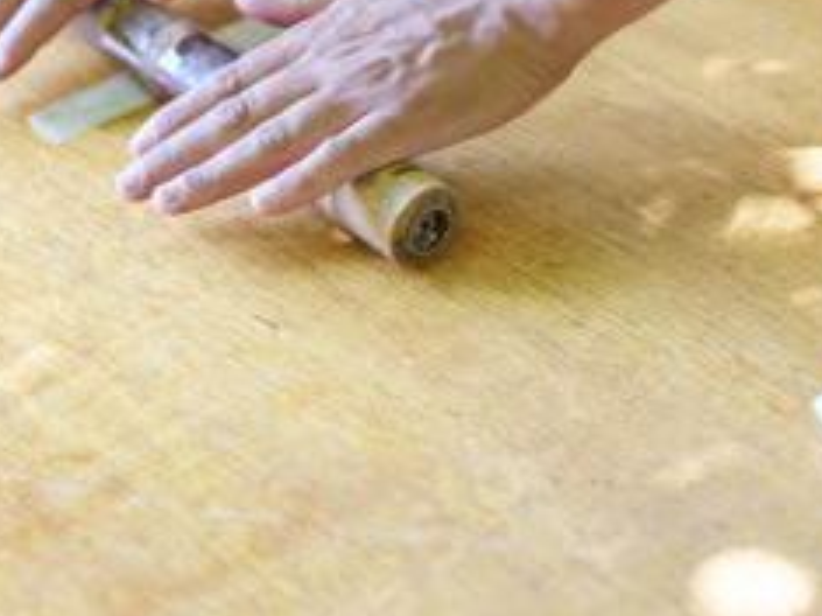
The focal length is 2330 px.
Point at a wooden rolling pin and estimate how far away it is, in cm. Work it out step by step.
Position in the image: (197, 54)
Opposite edges: (96, 5), (445, 246)
Size in the image = √((445 - 96)² + (246 - 5)²) = 424 px
Physical size ≈ 17.0 cm
Depth = focal length · physical size / size in the image = 2330 · 17.0 / 424 = 93.4 cm
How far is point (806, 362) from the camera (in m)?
0.879
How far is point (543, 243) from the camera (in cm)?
93.9
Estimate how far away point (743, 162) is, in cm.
96.7
